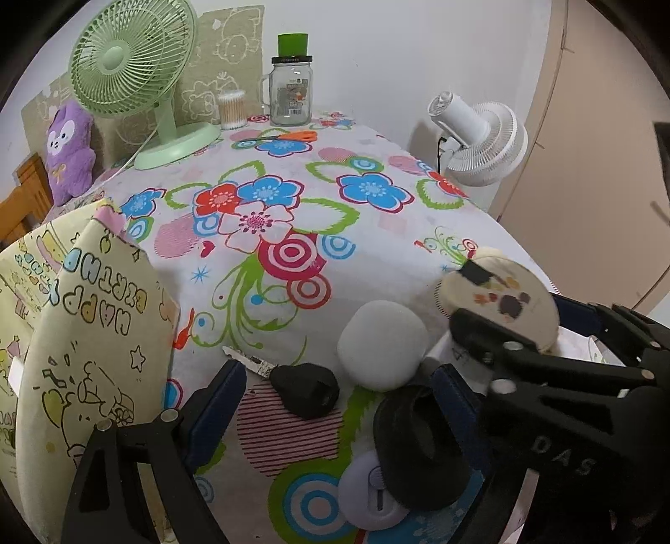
Moving the white ball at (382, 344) only sideways to close the gap with the round cream compact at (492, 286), does it go right or left?
right

If the white ball were mistakenly moved to exactly where the round cream compact is, would it shift to the left or right?
right

